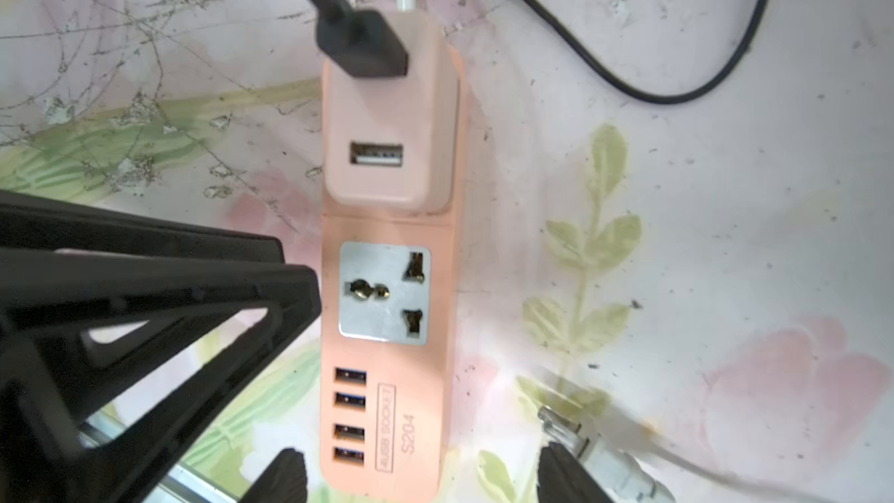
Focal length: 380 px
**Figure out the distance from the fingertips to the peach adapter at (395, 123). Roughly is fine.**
~8 cm.

